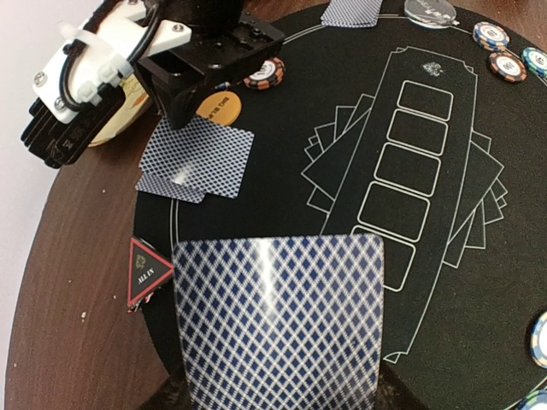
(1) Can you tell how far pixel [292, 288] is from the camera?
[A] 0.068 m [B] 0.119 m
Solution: [A] 0.068 m
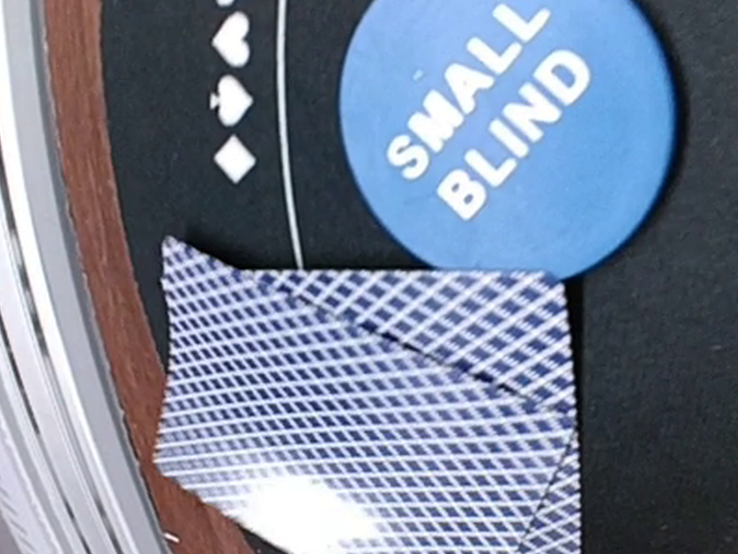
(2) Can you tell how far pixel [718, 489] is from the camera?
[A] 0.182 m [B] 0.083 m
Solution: [B] 0.083 m
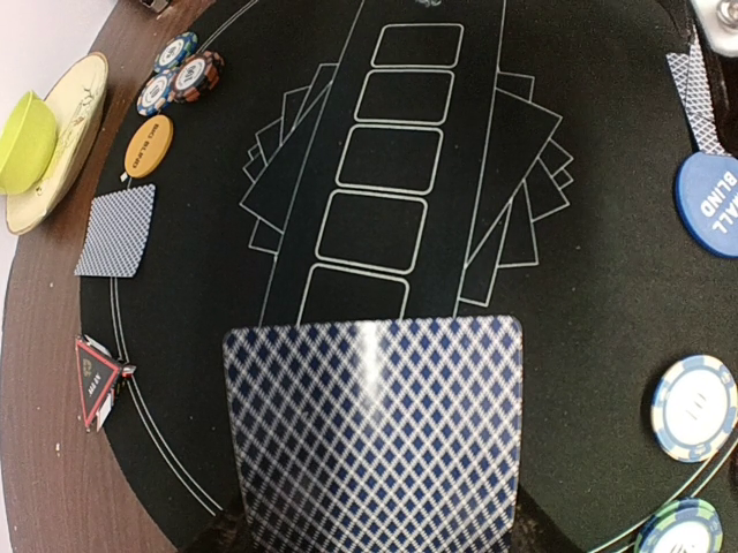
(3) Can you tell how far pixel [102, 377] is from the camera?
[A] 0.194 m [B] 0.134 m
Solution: [A] 0.194 m
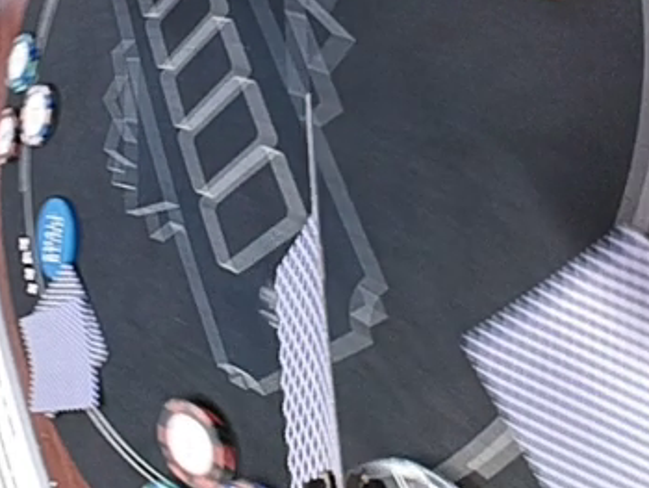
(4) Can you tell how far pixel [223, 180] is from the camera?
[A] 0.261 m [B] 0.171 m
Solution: [A] 0.261 m
